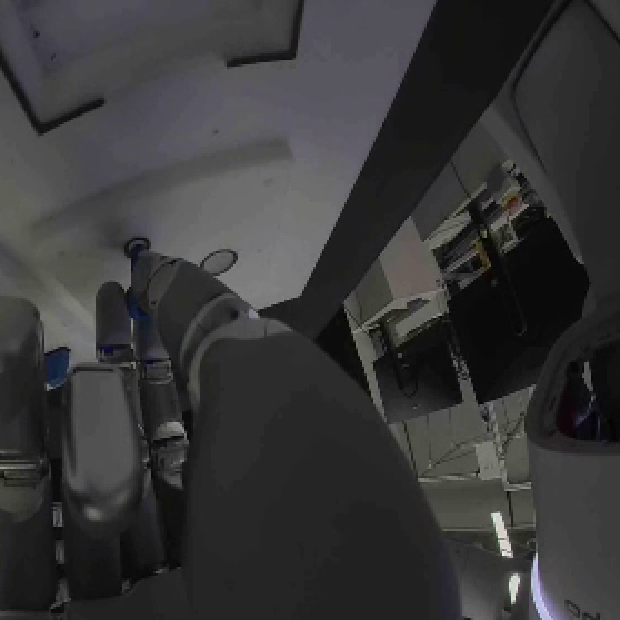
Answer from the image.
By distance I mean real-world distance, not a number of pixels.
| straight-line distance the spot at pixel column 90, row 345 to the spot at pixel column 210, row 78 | 16.3 cm |
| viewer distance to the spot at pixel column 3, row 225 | 7.0 cm |
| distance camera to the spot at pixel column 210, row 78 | 8.4 cm |
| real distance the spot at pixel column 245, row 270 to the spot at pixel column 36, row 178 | 12.9 cm |
